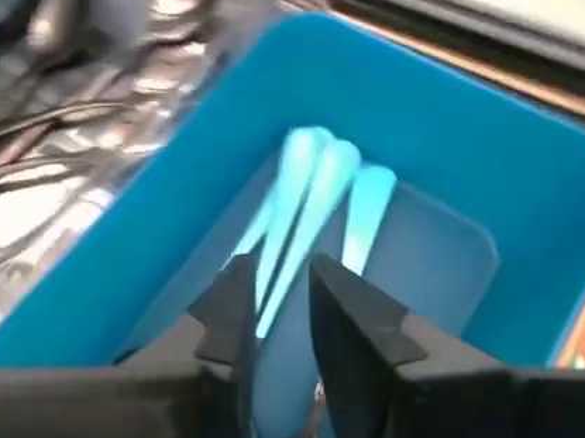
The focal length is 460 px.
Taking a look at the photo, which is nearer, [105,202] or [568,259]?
[568,259]

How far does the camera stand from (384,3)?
25.2 centimetres

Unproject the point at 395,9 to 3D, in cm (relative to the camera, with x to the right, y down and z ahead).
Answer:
(5.5, -11.3, 25.3)

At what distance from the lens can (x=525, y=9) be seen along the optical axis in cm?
25.3

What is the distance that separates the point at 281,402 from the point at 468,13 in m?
0.21

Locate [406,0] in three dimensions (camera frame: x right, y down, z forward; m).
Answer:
(0.059, -0.115, 0.246)

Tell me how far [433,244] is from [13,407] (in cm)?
18.9

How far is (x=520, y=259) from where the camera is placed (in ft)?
0.62

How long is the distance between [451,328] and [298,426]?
71 millimetres

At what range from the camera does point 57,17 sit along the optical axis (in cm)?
23.4

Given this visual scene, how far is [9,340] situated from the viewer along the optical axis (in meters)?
0.13

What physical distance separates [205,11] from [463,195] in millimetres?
163

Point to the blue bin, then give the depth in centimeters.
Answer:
[518, 166], 17.3 centimeters

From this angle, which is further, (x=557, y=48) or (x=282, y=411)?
(x=557, y=48)

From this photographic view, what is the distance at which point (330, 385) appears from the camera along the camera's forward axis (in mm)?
91

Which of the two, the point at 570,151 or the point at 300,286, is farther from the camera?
the point at 300,286

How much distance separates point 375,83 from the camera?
0.18 metres

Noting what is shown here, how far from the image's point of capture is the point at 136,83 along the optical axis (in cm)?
23.4
